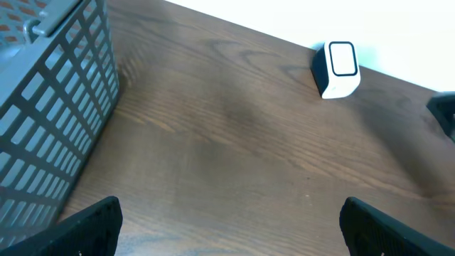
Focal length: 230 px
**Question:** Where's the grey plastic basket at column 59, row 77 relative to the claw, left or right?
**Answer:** Left, judging by the image.

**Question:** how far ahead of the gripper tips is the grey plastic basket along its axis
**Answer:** I'd say 17 centimeters.

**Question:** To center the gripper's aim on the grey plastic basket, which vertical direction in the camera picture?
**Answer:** Up, toward the grey plastic basket.

